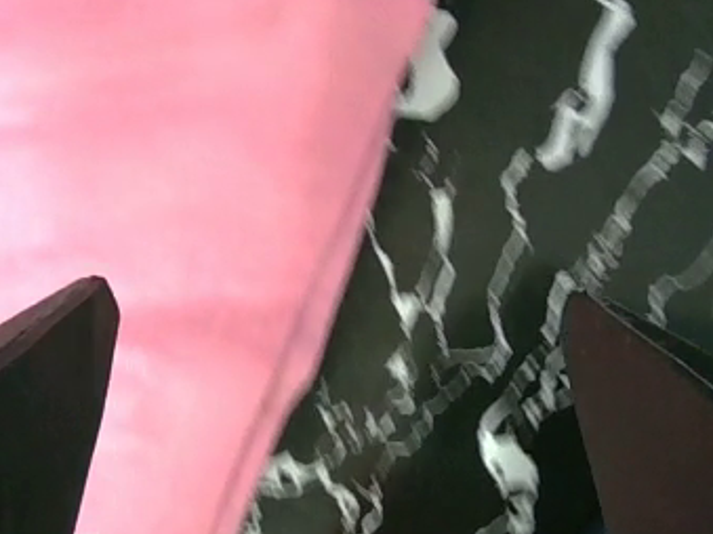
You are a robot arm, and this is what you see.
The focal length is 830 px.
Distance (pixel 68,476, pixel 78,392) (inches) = 0.5
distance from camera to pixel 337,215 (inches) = 9.5
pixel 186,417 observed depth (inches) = 10.1
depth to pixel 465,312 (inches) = 10.3
